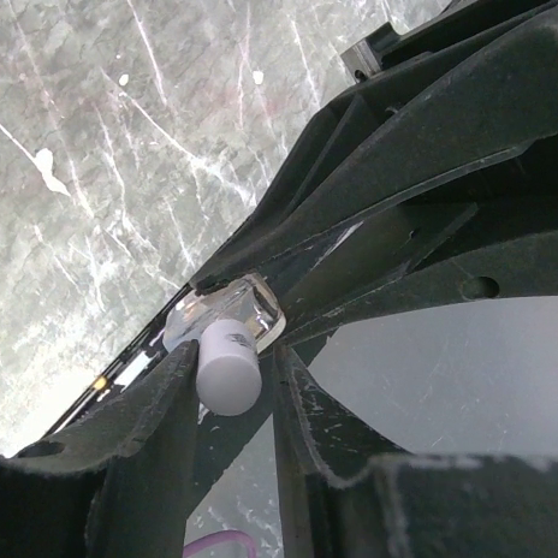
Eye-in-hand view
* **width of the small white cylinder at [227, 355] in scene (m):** 0.014
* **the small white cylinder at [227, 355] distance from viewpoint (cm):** 12.0
